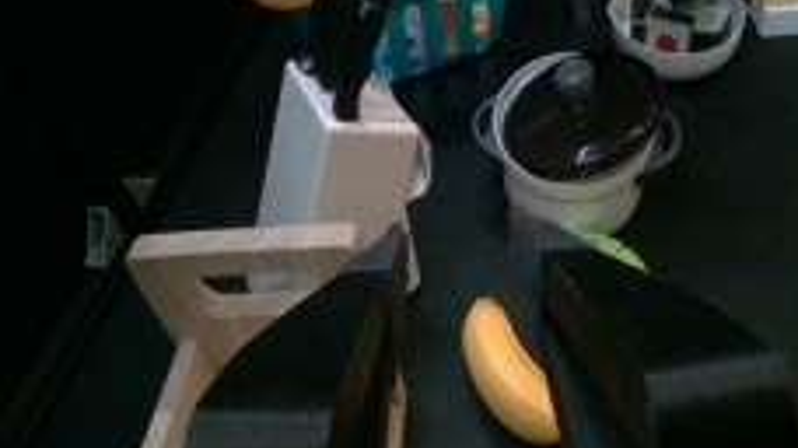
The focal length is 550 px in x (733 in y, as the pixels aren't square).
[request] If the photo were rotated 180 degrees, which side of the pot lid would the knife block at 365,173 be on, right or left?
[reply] right
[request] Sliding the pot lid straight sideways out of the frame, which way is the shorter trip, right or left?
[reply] right
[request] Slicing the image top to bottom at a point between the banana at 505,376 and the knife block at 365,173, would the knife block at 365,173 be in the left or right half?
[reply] left
